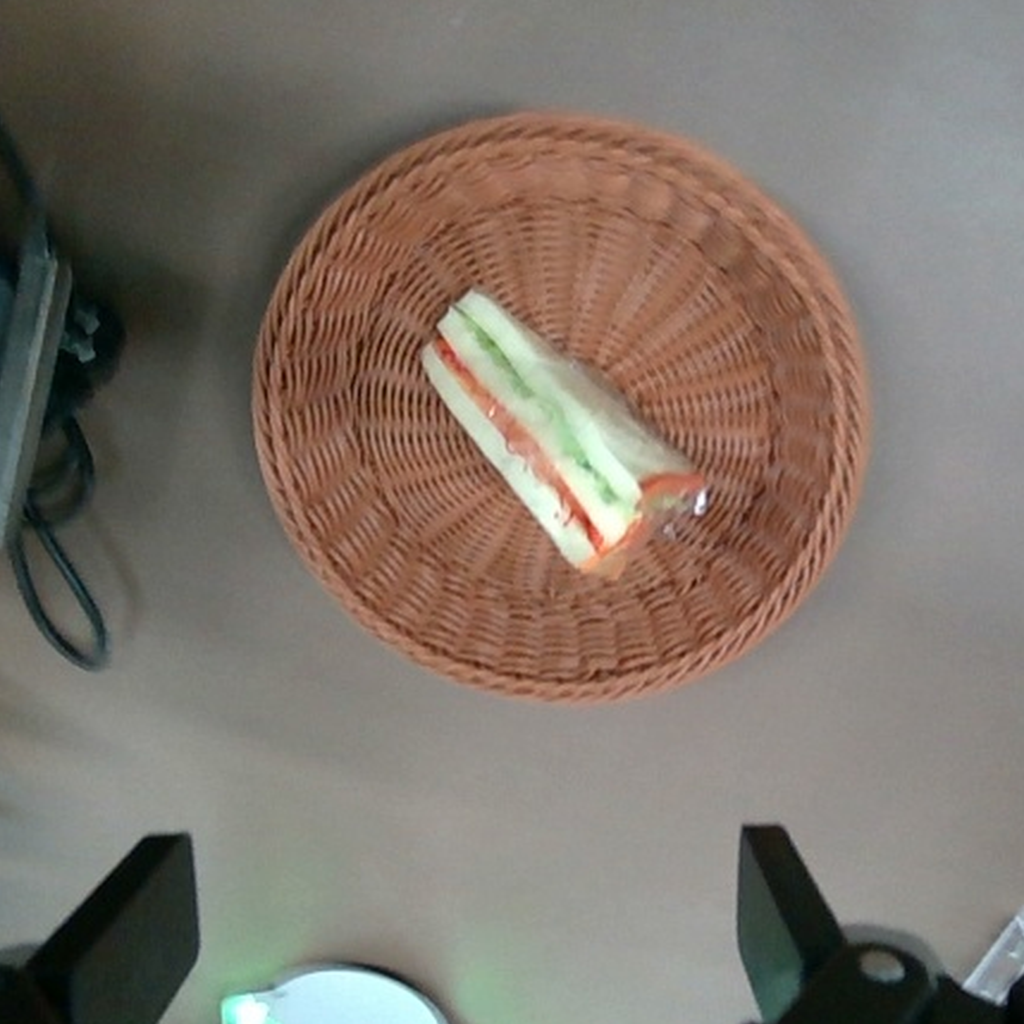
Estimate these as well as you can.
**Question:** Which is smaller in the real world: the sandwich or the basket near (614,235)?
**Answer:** The sandwich

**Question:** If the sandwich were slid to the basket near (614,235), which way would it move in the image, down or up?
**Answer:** Up

